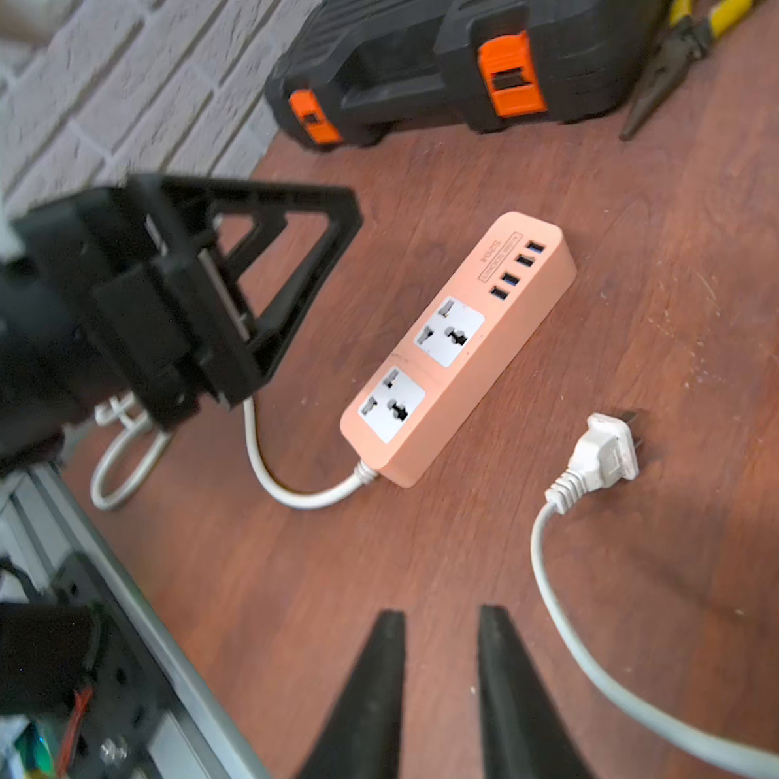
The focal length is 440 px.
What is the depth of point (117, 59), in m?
0.485
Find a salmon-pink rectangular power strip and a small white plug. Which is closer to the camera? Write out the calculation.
Salmon-pink rectangular power strip: pixel (424, 390), depth ≈ 23.6 cm
Small white plug: pixel (603, 459), depth ≈ 18.9 cm
Depths: 18.9 < 23.6
Answer: small white plug
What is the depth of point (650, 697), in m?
0.162
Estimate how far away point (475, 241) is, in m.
0.318
